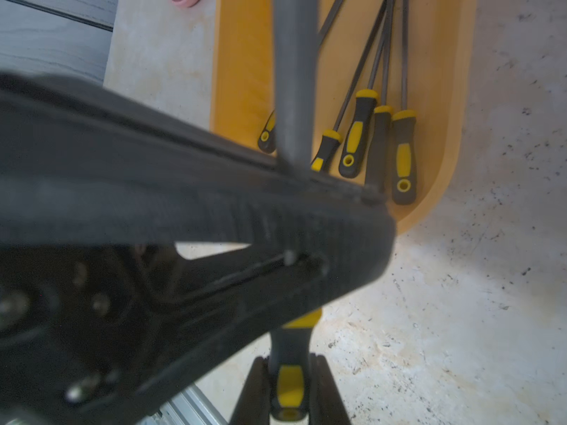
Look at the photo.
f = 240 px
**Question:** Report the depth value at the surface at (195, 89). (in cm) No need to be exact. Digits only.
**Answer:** 31

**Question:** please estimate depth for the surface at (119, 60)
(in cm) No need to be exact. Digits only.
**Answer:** 41

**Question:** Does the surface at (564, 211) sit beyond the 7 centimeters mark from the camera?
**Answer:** yes

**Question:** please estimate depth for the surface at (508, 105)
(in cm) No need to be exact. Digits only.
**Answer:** 15

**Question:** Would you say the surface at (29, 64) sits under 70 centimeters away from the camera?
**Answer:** yes

